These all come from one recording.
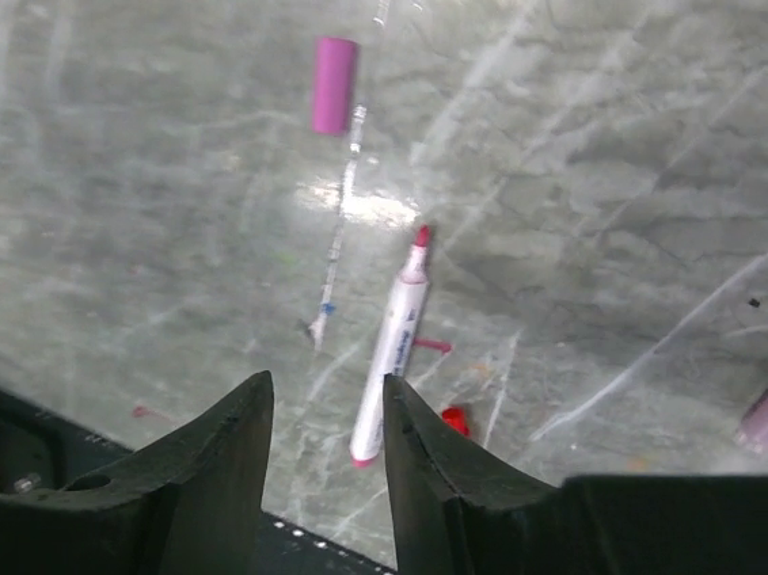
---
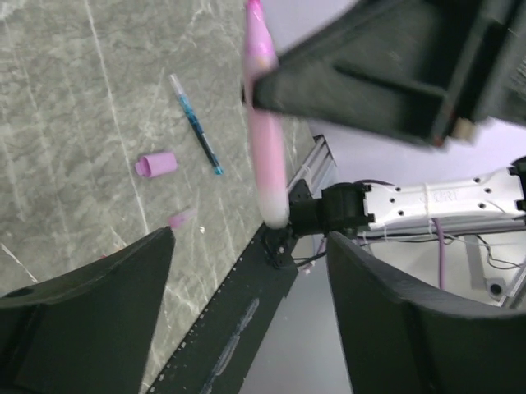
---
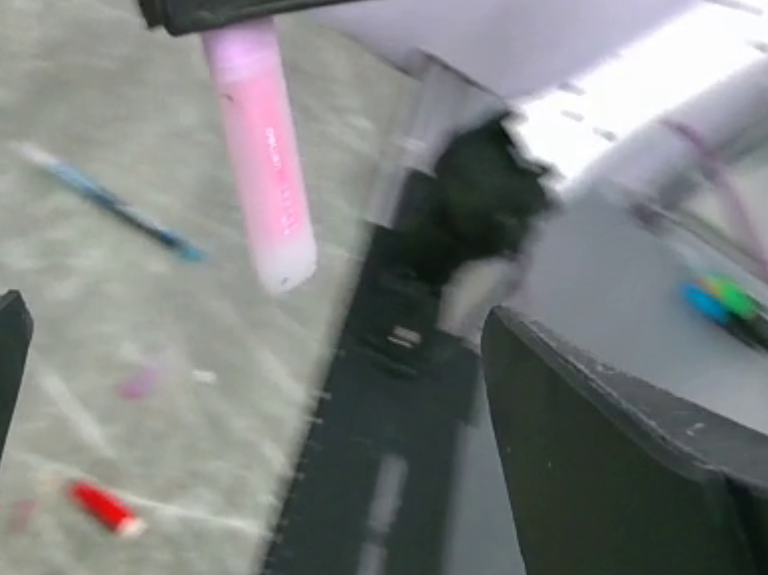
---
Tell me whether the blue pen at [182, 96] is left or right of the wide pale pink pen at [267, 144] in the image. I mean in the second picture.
left

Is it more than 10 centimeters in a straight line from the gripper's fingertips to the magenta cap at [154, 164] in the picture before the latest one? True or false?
true

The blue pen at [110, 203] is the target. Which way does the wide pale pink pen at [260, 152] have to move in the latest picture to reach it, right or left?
left

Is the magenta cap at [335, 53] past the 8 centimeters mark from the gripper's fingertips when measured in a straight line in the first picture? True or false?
true

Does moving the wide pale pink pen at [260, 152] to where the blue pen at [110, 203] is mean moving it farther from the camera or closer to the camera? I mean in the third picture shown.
farther

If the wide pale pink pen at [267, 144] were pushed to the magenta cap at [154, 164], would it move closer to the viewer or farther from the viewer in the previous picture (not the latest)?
farther

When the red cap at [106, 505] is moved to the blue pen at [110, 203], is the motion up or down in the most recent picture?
up

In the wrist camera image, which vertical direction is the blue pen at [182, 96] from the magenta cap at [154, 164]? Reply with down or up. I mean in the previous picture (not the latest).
up

